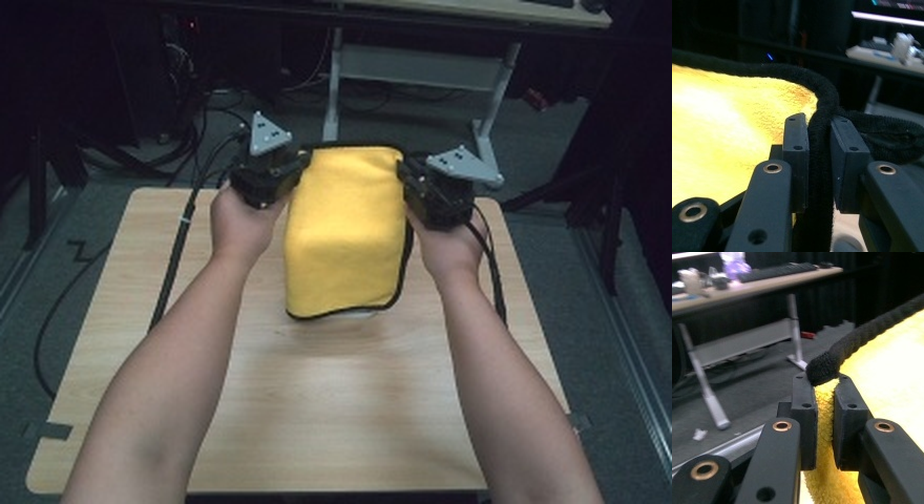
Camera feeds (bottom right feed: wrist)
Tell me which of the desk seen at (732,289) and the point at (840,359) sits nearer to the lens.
point at (840,359)
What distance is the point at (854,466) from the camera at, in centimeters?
7.9
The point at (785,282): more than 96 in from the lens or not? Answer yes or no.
No.
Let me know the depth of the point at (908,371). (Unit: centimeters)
12.9
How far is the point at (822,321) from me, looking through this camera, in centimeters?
232.3
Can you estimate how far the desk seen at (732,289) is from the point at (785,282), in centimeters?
25.1
